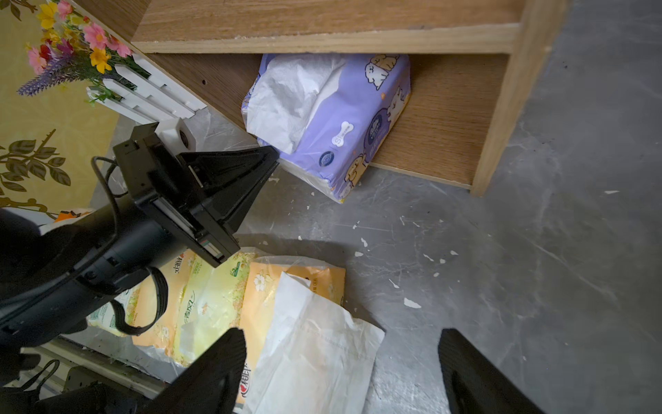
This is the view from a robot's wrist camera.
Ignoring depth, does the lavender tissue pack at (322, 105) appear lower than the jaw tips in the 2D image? Nope.
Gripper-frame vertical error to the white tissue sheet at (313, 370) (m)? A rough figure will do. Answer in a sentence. The gripper's vertical error to the white tissue sheet at (313, 370), expressed in its own frame, is 0.12 meters down.
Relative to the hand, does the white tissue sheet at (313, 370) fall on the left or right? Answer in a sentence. In this image, the white tissue sheet at (313, 370) sits on the gripper's left.
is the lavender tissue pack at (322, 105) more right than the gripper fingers nope
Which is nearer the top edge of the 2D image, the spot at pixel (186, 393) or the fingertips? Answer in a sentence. The fingertips are nearer the top of the 2D image than the spot at pixel (186, 393).
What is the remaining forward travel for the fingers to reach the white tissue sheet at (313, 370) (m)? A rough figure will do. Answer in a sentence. The axial distance from the jaws to the white tissue sheet at (313, 370) is 0.06 meters.
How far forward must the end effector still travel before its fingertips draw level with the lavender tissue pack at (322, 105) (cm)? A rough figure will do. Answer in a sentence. The along-axis distance from the fingertips to the lavender tissue pack at (322, 105) works out to 17 centimeters.
